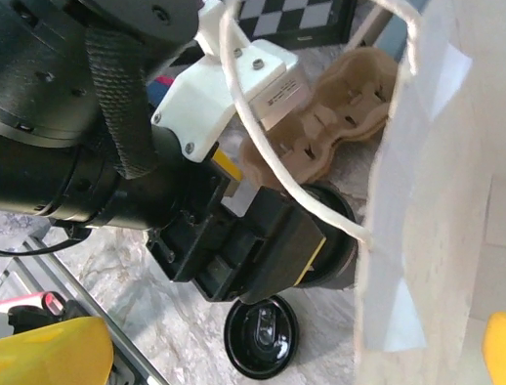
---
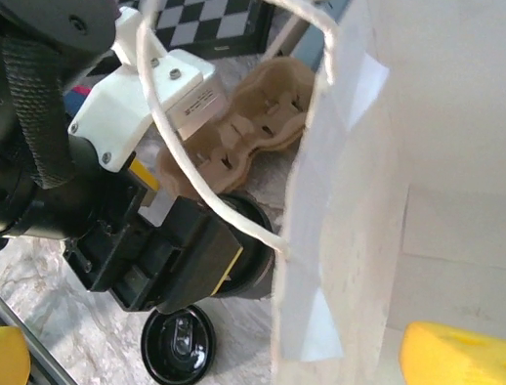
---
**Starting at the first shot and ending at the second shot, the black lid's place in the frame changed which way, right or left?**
Left

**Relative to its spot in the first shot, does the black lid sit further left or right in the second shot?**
Left

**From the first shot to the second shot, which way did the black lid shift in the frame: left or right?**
Left

